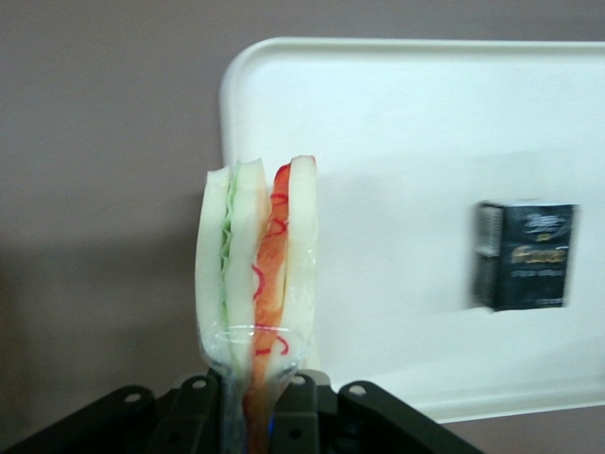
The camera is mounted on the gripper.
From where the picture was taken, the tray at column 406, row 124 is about 0.244 m away.
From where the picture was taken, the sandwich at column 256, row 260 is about 0.126 m away.
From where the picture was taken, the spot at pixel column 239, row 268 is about 0.125 m away.
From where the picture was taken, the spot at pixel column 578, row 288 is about 0.283 m away.
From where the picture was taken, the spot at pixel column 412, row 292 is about 0.265 m away.
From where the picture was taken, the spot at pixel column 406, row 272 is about 0.262 m away.
